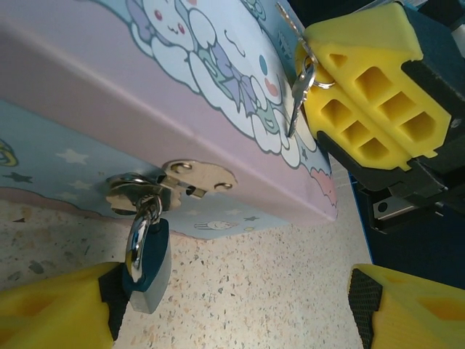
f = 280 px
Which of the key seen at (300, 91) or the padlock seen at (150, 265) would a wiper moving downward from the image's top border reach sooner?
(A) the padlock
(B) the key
(B) the key
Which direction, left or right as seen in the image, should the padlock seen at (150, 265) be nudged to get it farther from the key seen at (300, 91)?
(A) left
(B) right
(A) left
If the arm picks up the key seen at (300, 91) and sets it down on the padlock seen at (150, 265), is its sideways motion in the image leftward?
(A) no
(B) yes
(B) yes
